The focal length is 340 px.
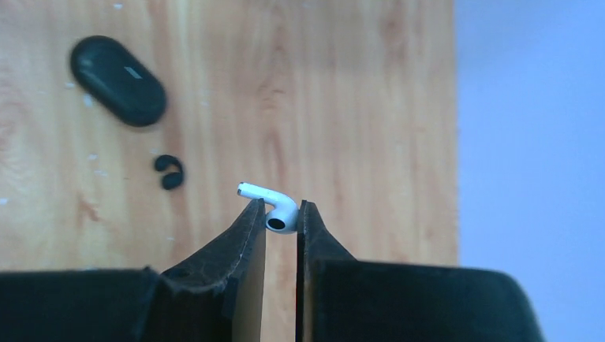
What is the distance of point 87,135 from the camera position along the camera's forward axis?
0.223m

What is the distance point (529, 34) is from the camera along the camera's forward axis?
1.478ft

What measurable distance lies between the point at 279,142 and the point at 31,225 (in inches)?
7.88

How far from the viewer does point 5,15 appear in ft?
0.636

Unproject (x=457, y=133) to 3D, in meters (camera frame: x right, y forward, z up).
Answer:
(0.241, 0.535, 0.059)

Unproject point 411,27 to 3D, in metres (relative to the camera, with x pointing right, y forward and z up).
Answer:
(0.144, 0.451, 0.190)

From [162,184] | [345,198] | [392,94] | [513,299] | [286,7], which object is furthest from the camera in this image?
[392,94]

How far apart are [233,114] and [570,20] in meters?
0.427

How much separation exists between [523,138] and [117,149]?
0.493 meters

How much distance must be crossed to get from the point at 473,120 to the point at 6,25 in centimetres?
53.9

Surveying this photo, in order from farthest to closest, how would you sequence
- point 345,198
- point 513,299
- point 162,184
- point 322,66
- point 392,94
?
point 392,94
point 345,198
point 322,66
point 162,184
point 513,299

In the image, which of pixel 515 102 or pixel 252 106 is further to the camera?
pixel 515 102

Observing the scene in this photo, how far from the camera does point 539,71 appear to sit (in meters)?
0.446

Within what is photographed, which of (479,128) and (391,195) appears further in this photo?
(479,128)

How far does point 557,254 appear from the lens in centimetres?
45.1

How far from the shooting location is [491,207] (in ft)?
1.671

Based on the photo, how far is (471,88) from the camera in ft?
1.683

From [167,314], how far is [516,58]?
55.0 cm

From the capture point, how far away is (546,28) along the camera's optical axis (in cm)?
43.6

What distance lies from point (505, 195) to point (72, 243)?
20.53 inches

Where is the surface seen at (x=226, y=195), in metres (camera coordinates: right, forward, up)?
(-0.066, 0.291, -0.021)

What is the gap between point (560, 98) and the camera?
0.433 metres

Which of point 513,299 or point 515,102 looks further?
point 515,102
